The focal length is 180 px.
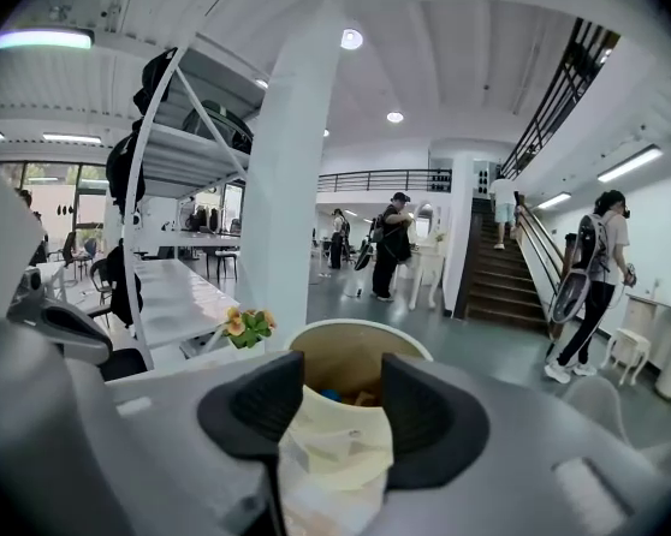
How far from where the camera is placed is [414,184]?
5081 mm

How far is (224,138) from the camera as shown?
63.0cm

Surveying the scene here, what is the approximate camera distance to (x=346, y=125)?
5.196 meters

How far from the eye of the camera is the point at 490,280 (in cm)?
228.8

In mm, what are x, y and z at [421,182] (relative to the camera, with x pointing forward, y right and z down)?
(4982, 2660, -2685)

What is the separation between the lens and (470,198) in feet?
5.945

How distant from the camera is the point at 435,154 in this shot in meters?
4.505

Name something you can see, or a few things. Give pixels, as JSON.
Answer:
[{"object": "blue block", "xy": [330, 393]}]

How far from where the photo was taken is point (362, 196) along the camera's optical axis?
5795 mm

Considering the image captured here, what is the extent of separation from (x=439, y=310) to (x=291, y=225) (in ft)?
7.680

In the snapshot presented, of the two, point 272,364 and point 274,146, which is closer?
point 272,364

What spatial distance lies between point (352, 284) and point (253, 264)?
262.8 cm

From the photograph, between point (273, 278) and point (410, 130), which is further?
point (410, 130)

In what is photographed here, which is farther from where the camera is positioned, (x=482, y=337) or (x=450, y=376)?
(x=482, y=337)

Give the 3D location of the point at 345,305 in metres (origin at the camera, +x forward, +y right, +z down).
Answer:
(2.307, 0.130, 0.489)

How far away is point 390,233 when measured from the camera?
7.637 feet

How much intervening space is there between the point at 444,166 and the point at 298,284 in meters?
6.005

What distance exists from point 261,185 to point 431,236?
239.3cm
